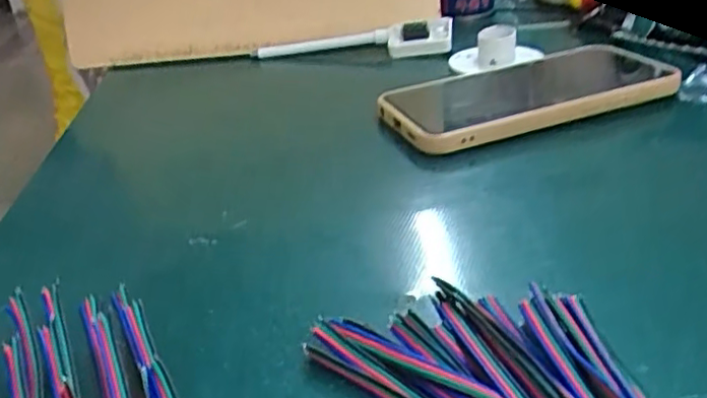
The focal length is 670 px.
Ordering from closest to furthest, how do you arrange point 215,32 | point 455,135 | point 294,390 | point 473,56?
1. point 294,390
2. point 455,135
3. point 473,56
4. point 215,32

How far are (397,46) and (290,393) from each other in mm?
293

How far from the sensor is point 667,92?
35.9cm

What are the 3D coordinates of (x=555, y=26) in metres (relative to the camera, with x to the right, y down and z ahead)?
(0.143, -0.122, 0.472)

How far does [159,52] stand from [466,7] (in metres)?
0.24

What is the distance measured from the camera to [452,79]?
0.39 meters

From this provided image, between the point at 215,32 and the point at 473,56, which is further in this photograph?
the point at 215,32

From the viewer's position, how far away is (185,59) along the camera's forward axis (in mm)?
530

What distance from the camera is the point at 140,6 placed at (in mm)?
453

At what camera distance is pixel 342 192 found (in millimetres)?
576

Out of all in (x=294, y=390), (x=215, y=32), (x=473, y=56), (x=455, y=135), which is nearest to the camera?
(x=294, y=390)

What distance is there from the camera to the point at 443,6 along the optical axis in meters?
0.44

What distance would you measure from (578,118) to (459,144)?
0.216ft

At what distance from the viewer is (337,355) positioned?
218mm

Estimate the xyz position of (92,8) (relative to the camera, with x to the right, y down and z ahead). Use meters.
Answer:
(-0.203, -0.148, 0.518)

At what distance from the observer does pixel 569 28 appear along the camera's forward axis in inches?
18.73

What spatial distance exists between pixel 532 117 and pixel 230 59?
0.864 ft

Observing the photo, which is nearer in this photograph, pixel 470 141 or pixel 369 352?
pixel 369 352

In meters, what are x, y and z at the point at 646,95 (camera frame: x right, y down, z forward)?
(0.155, -0.055, 0.353)

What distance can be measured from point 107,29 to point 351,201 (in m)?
0.24

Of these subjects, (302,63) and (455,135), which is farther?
(302,63)

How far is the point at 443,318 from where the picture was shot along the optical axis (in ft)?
0.74

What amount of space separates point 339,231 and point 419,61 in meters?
0.20
